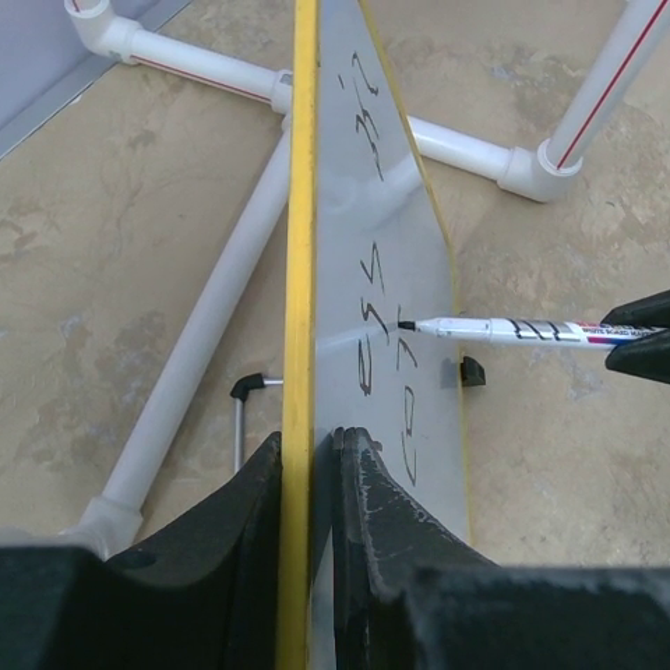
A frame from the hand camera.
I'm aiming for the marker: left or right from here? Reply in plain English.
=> right
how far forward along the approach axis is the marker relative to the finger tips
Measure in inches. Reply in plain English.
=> Roughly 3.2 inches.
